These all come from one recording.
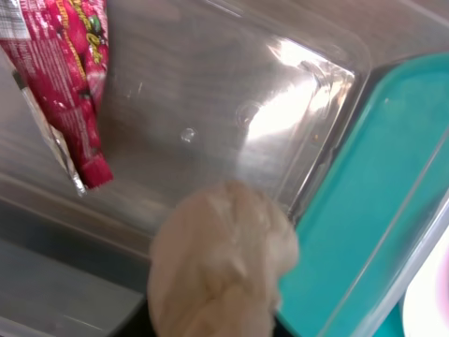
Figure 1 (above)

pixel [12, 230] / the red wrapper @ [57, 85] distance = 12.4cm.
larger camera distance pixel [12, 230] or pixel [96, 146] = Pixel [12, 230].
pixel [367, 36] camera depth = 19.5cm.
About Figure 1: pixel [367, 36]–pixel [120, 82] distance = 16.1cm.
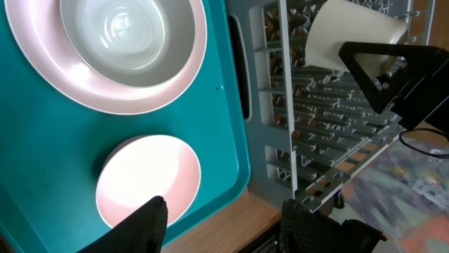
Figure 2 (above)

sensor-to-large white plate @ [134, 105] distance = 25.9cm.
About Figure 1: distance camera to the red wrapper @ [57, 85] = 16.8cm.
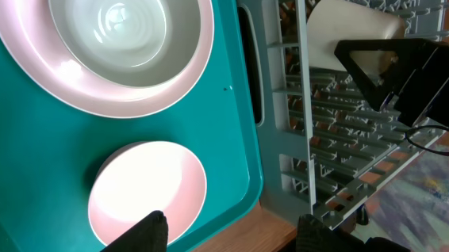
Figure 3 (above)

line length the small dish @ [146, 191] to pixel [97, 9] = 19.4cm.
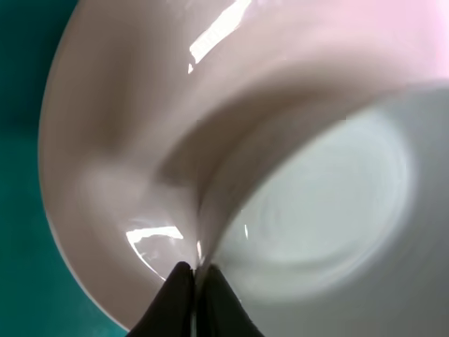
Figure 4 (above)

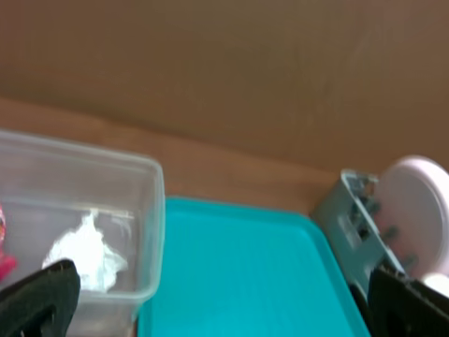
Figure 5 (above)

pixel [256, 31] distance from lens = 51.3cm.
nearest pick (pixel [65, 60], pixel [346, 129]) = Pixel [65, 60].
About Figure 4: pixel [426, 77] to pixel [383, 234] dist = 6.8cm.
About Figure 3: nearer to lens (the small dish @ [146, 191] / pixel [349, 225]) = The small dish @ [146, 191].
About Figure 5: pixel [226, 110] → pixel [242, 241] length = 26.8cm.
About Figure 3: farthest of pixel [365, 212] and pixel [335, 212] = Pixel [365, 212].
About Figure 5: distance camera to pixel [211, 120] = 61.7cm.
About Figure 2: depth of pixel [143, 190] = 30.0cm.
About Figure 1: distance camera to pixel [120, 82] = 19.6cm.
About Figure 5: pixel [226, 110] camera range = 60.6cm.
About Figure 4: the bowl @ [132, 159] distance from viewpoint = 10.6cm.
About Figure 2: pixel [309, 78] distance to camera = 42.3cm.
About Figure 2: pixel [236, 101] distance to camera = 34.5cm.
